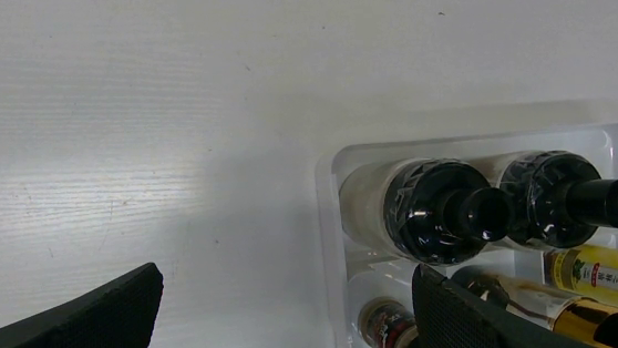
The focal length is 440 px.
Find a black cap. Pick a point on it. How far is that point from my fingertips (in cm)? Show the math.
Where the fingertips would meet: at (283, 270), depth ≈ 14.9 cm
Black cap: at (597, 203), depth ≈ 21.2 cm
Forward = object depth - fingertip depth = 21.2 - 14.9 = 6.3 cm
Right of the fingertips ≈ 15.2 cm
Down from the fingertips ≈ -2.6 cm
Total distance = sqrt(forward^2 + right^2 + down^2) = sqrt(6.3^2 + 15.2^2 + (-2.6)^2) = 16.7 cm
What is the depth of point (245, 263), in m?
0.321
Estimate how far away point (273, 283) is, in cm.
32.6
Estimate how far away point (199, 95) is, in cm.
30.6
